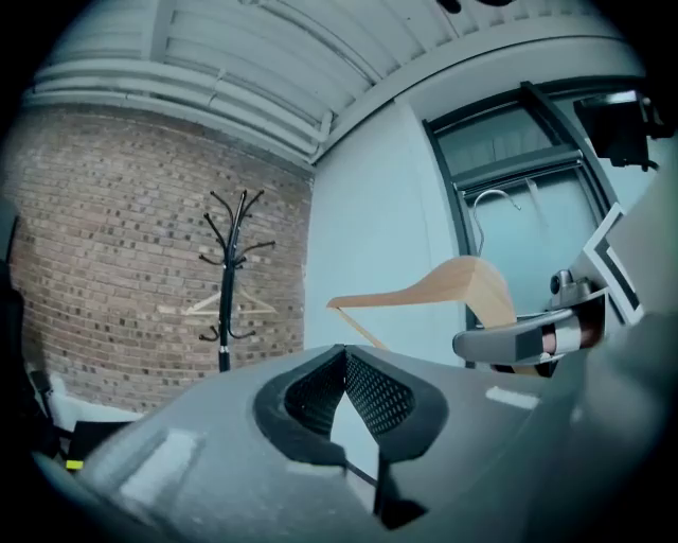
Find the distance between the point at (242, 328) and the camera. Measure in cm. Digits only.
96.7

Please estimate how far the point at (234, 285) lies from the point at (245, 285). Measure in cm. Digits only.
7.4

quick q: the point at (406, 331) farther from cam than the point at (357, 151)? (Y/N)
N

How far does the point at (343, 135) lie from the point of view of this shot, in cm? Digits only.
127.6

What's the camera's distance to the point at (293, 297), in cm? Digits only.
127.1

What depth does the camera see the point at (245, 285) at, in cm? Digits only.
102.7

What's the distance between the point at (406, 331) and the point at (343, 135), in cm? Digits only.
171.1

